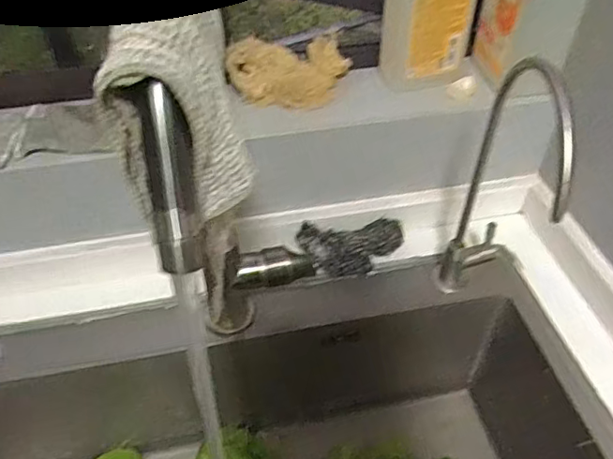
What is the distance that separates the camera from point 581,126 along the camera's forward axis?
1.950 ft

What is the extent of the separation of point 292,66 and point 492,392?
18.14 inches

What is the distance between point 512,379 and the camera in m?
0.636

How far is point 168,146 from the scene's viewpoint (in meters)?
0.260

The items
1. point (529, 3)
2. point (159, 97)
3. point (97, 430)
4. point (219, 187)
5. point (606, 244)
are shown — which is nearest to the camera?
point (159, 97)

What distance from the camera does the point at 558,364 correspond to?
0.565 metres

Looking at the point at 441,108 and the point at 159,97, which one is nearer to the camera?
the point at 159,97

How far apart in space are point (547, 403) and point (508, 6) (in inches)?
16.16

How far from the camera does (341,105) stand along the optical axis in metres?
0.646

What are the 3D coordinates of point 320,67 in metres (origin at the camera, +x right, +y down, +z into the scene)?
(0.015, -0.178, 0.609)

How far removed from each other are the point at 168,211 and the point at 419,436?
21.73 inches

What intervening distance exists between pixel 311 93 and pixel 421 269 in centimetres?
24.3

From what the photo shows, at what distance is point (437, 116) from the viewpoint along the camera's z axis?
1.978 feet

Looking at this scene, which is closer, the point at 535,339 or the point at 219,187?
the point at 219,187

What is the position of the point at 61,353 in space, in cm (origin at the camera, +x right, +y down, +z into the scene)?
(-26.6, 13.5, 60.0)

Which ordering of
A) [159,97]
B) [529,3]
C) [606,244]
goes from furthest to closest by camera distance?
[606,244] > [529,3] > [159,97]

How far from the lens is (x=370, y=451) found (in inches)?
26.74

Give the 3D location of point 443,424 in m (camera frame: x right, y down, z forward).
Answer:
(0.177, 0.252, 0.712)

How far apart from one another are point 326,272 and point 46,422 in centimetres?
36.9

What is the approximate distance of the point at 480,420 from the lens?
0.721 m

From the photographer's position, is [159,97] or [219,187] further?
[219,187]

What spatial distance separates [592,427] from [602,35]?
378 mm

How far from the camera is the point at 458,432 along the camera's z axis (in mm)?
709
